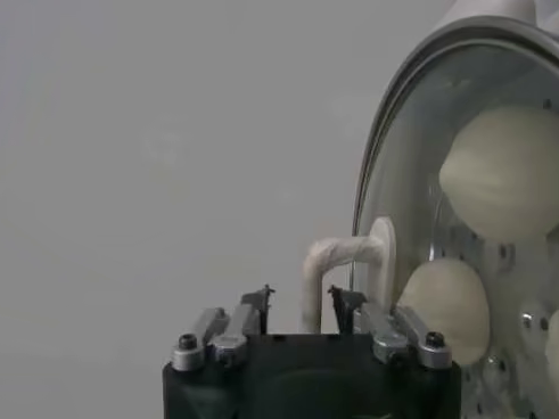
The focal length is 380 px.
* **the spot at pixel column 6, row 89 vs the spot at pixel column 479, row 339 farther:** spot at pixel column 6, row 89
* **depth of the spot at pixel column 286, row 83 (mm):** 579
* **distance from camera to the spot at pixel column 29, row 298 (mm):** 514
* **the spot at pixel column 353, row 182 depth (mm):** 583
